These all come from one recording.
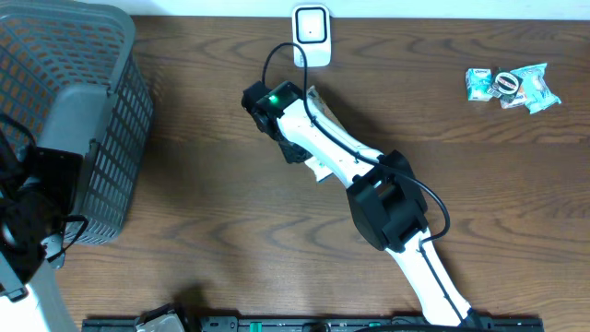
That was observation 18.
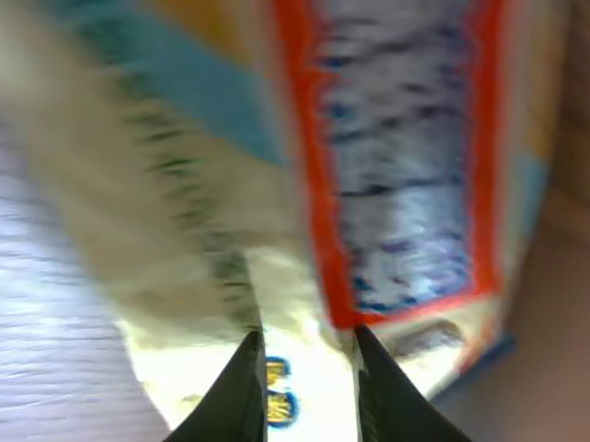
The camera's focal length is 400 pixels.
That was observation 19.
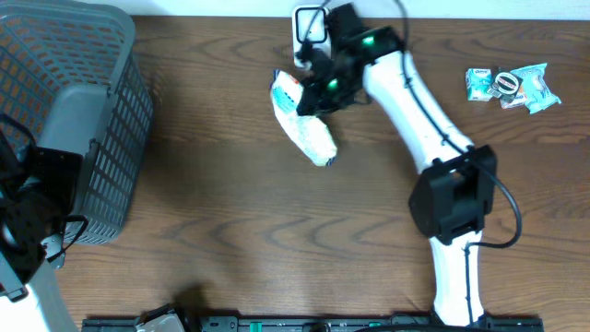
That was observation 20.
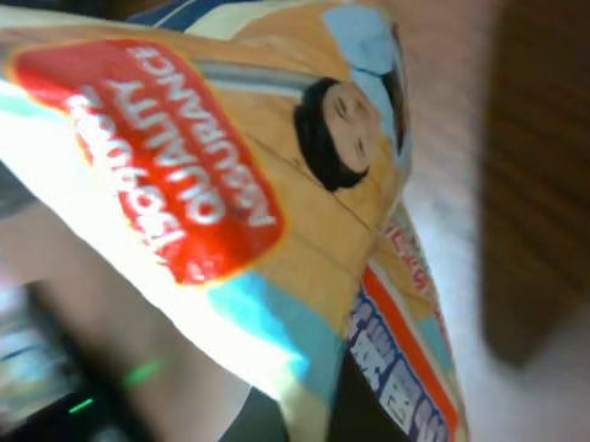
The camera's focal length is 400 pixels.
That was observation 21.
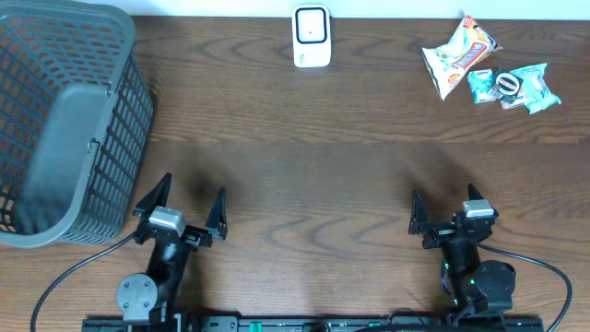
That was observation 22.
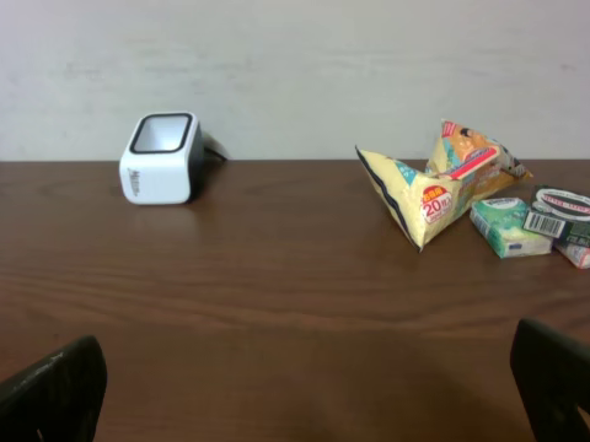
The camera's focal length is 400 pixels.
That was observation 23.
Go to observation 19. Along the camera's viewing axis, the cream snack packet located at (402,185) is 11.6 cm out.
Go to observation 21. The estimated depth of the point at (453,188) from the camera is 20.6 cm.
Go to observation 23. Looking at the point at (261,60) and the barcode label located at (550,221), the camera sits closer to the barcode label located at (550,221).
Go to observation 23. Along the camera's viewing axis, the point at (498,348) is 30.0 cm out.
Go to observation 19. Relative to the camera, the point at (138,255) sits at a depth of 10.4 cm.
